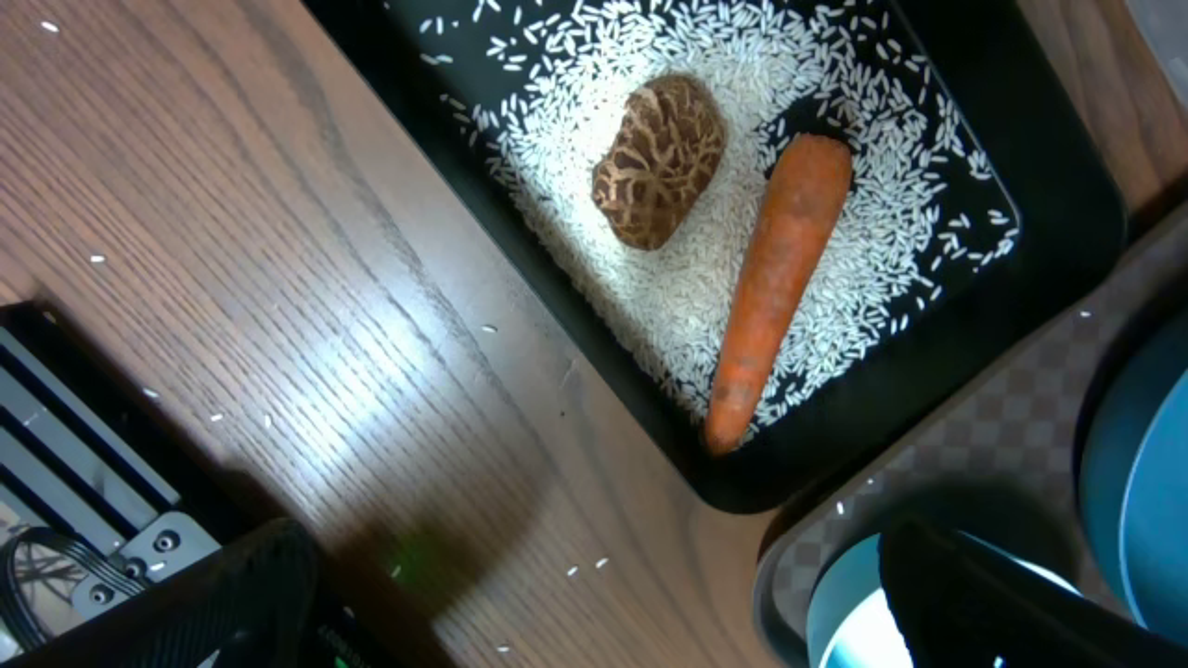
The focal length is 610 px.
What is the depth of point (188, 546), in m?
0.242
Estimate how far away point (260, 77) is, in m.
0.234
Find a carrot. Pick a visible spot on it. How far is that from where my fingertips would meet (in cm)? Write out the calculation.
Where the fingertips would meet: pixel (592, 549), depth: about 9.5 cm
Carrot: pixel (810, 177), depth: about 21.5 cm
Forward = object depth - fingertip depth = 21.5 - 9.5 = 12.0 cm
Right of the fingertips: about 7.7 cm
Down from the fingertips: about -9.1 cm
Total distance = sqrt(forward^2 + right^2 + down^2) = sqrt(12.0^2 + 7.7^2 + (-9.1)^2) = 16.9 cm
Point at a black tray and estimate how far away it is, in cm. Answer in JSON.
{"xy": [806, 453], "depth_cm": 25.0}
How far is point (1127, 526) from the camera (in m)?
0.281
